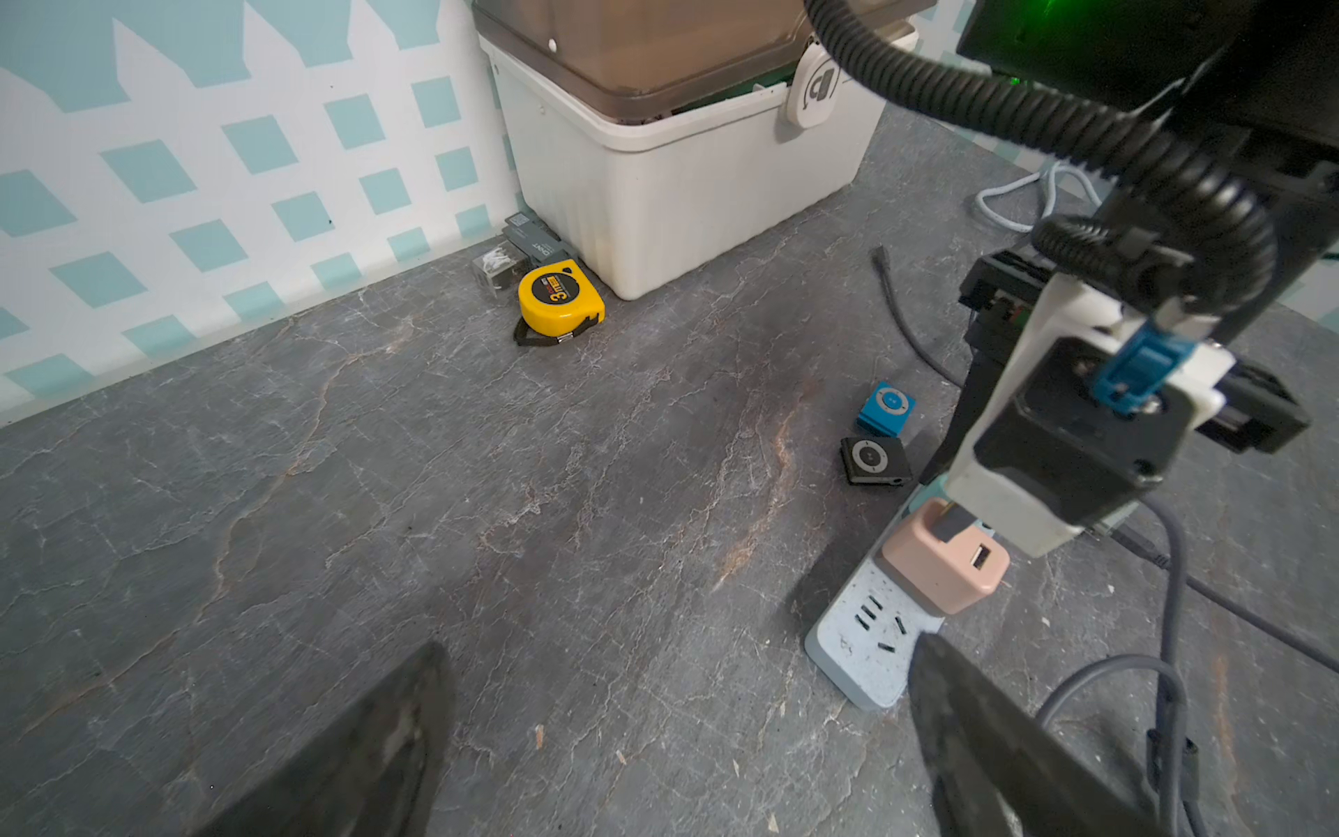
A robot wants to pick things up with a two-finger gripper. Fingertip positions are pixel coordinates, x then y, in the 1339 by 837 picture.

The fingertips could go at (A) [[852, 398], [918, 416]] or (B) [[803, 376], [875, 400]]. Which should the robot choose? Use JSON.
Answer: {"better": "A", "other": "finger_hits_object"}

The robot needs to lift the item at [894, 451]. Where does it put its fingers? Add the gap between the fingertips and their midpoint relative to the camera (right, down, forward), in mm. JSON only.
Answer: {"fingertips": [[832, 419], [923, 450]], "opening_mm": 63, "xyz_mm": [139, 19, 325]}

